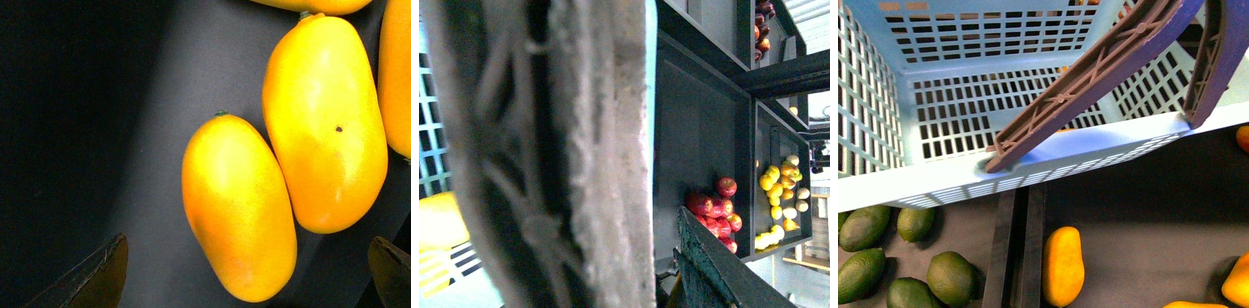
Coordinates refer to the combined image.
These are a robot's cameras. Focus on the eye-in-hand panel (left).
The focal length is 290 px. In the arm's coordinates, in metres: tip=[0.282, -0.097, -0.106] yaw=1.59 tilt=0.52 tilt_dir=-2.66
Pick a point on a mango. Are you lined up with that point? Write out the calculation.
Mango: at (238, 205)
Where the gripper would land: (263, 220)
Gap right in the picture ≈ -0.012 m
Gap up in the picture ≈ 0.007 m
Picture right, in the arm's axes = (cos(yaw), sin(yaw)) = (cos(1.59), sin(1.59)) = (-0.019, 1.000)
Picture up, in the arm's axes = (-sin(yaw), cos(yaw)) = (-1.000, -0.019)
Move = gap right × picture right + gap up × picture up = -0.012 × (-0.019, 1.000) + 0.007 × (-1.000, -0.019) = (-0.007, -0.012) m
Target = tip + move = (0.282, -0.097) + (-0.007, -0.012) = (0.275, -0.109) m
Length of the move = √((-0.007)² + (-0.012)²) = 0.014 m
Lined up (within 0.02 m)? 0.014 < 0.02, so yes
